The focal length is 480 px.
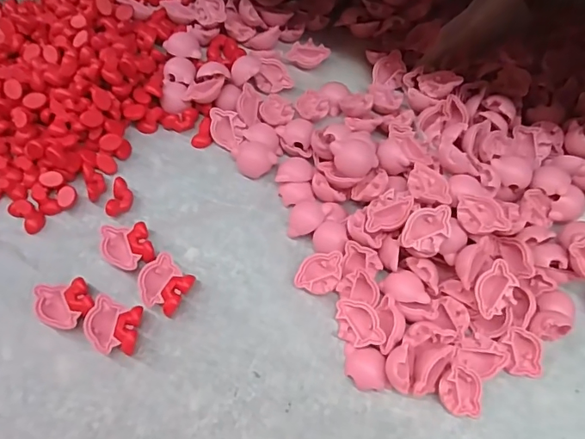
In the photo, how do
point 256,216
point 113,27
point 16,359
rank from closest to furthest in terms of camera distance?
point 16,359 < point 256,216 < point 113,27

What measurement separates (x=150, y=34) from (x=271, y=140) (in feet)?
0.500

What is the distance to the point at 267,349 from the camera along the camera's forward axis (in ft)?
1.050

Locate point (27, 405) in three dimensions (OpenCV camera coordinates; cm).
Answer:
(-16.2, 11.4, 29.3)

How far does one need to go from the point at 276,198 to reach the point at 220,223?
49 millimetres

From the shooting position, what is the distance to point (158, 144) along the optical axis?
1.321ft

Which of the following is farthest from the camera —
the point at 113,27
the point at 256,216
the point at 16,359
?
the point at 113,27

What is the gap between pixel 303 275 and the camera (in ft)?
1.112

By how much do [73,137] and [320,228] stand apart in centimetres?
20.9

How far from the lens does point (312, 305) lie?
1.108 ft

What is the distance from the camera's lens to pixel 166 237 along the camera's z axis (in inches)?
14.12

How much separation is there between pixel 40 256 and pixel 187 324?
11.8cm

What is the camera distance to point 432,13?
17.37 inches

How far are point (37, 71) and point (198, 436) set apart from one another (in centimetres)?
30.3

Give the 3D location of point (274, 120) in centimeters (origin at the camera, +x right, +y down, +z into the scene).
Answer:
(-1.5, -8.2, 39.4)

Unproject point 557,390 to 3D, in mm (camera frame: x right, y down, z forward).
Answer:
(175, 113, 315)

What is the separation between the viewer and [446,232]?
0.317 m

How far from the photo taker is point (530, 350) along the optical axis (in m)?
0.317

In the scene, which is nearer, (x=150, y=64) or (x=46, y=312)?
(x=46, y=312)

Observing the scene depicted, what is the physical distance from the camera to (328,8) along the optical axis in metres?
0.458

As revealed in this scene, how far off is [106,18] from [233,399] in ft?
1.116

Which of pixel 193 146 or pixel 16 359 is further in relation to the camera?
pixel 193 146

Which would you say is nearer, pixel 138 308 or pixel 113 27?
pixel 138 308
